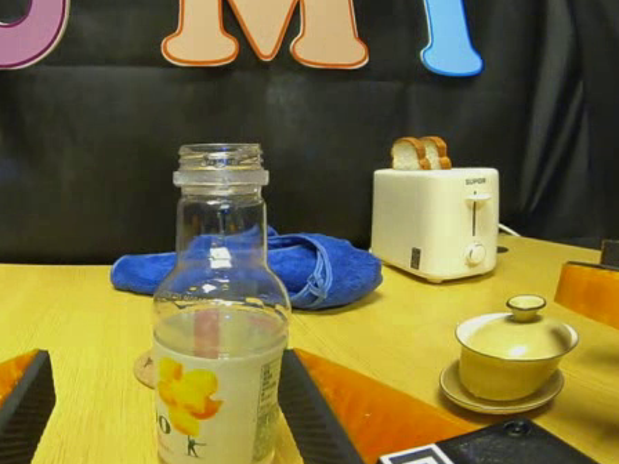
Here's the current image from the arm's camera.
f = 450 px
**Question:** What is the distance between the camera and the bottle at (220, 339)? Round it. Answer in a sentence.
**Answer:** The range from the camera to the bottle at (220, 339) is 16cm.

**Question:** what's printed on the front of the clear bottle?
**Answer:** it has a yellow and orange fruit or flower-like picture with a small dark figure below it.

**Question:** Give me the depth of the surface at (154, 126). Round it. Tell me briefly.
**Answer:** The surface at (154, 126) appears at a camera distance of 60cm.

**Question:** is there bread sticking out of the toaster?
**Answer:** yes, slices of bread are poking out of the top.

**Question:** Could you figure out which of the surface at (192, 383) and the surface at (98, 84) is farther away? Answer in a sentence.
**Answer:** When the surface at (192, 383) and the surface at (98, 84) are compared by camera distance, the farther is the surface at (98, 84).

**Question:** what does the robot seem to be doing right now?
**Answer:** it seems to be gripping or about to grip an open glass bottle, maybe to move it or pour from it.

